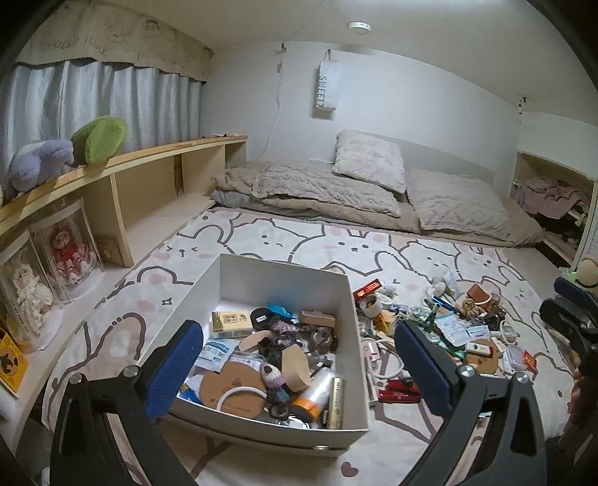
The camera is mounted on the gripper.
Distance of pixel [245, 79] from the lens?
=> About 105.9 centimeters from the camera.
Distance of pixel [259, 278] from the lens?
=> About 46.1 centimeters from the camera.
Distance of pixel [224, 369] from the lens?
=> About 29.9 centimeters from the camera.
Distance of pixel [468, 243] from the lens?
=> About 88.9 centimeters from the camera.
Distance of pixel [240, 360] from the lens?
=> About 34.3 centimeters from the camera.
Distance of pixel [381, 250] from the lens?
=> About 77.7 centimeters from the camera.
